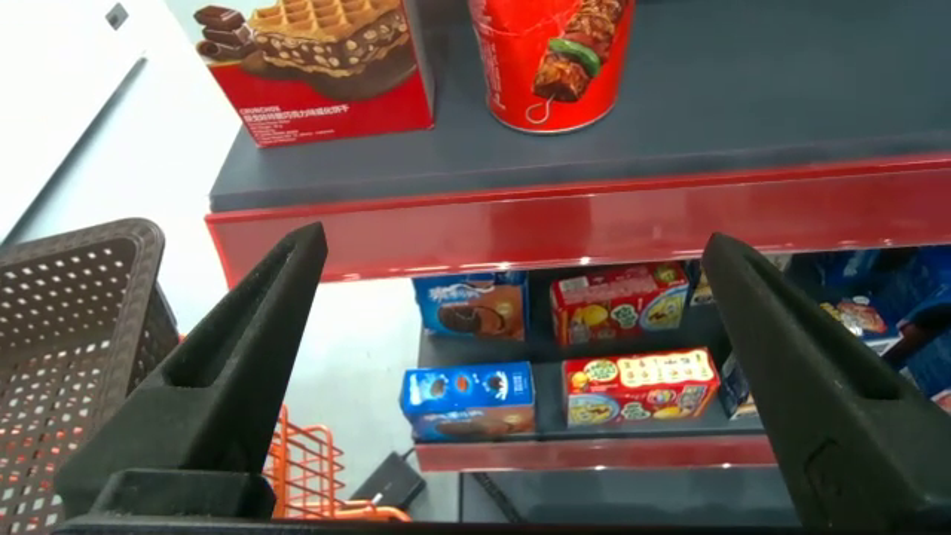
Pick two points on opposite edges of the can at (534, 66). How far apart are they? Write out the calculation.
Physical span: about 6.4 cm
Edge pixels: (483, 66), (623, 66)
Span in pixels = 623 - 483 = 140 px
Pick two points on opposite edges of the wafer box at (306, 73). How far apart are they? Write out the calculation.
Physical span: about 10.2 cm
Edge pixels: (211, 73), (428, 73)
Span in pixels = 428 - 211 = 217 px
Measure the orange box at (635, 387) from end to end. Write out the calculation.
Physical span: about 15.3 cm
Edge pixels: (566, 394), (719, 380)
Span in pixels = sqrt((719 - 566)^2 + (394 - 380)^2) = 154 px
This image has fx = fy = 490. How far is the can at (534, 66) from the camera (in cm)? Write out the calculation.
Depth = focal length * physical span / span in pixels = 490 * 6.4 / 140 = 22.4 cm
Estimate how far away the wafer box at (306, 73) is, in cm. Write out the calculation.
Depth = focal length * physical span / span in pixels = 490 * 10.2 / 217 = 23.0 cm
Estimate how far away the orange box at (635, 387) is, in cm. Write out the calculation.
Depth = focal length * physical span / span in pixels = 490 * 15.3 / 154 = 48.7 cm
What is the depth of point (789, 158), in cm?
21.4
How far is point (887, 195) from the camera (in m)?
0.212
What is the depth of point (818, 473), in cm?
8.2
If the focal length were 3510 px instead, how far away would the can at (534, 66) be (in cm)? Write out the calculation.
Depth = focal length * physical span / span in pixels = 3510 * 6.4 / 140 = 160.5 cm
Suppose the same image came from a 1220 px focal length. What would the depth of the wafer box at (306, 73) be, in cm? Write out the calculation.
Depth = focal length * physical span / span in pixels = 1220 * 10.2 / 217 = 57.3 cm
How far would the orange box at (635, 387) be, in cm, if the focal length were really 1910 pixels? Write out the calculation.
Depth = focal length * physical span / span in pixels = 1910 * 15.3 / 154 = 189.8 cm
